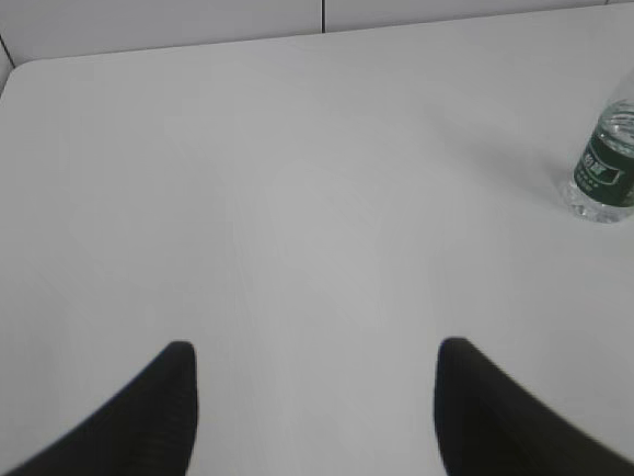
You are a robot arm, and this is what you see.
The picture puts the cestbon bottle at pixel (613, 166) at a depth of 437mm.
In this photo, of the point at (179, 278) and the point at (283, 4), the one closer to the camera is the point at (179, 278).
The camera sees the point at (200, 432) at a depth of 364mm.
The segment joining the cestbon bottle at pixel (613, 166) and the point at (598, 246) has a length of 69mm.
